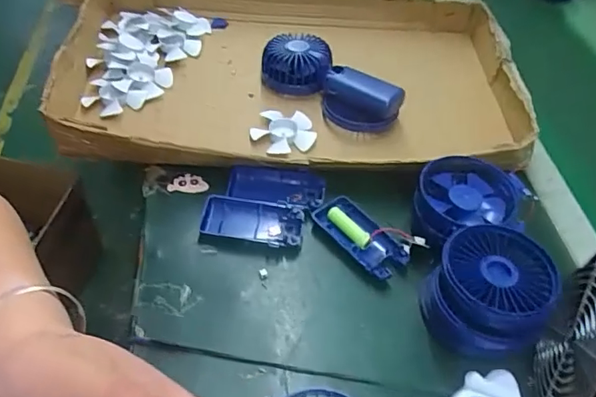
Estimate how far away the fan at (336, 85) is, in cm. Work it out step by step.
Opposite edges: (264, 46), (397, 118)
True span: about 17.9 cm
Apparent span = sqrt((397 - 264)^2 + (118 - 46)^2) = 151 px
Focal length: about 520 px
Distance = focal length * true span / apparent span = 520 * 17.9 / 151 = 61.6 cm
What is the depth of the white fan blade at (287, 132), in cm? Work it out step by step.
Opposite edges: (249, 133), (316, 133)
True span: about 7.5 cm
Apparent span = 316 - 249 = 67 px
Distance = focal length * true span / apparent span = 520 * 7.5 / 67 = 58.2 cm
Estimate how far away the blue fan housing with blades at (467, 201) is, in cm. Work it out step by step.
Opposite edges: (413, 197), (522, 197)
True span: about 10.3 cm
Apparent span = 522 - 413 = 109 px
Distance = focal length * true span / apparent span = 520 * 10.3 / 109 = 49.1 cm
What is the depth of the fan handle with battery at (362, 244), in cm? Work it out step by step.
Opposite edges: (331, 200), (405, 266)
True span: about 9.4 cm
Apparent span = sqrt((405 - 331)^2 + (266 - 200)^2) = 99 px
Distance = focal length * true span / apparent span = 520 * 9.4 / 99 = 49.4 cm
